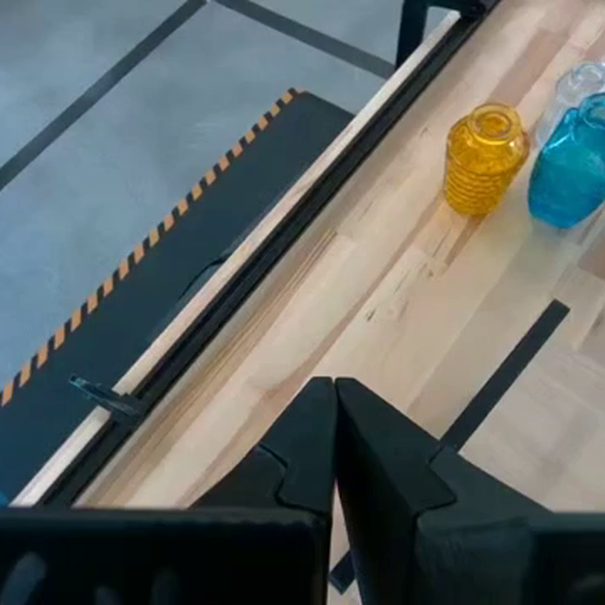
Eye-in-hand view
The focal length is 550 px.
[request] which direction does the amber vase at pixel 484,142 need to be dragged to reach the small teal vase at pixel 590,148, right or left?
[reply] Right.
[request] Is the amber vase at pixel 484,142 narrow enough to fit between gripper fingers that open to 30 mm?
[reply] No.
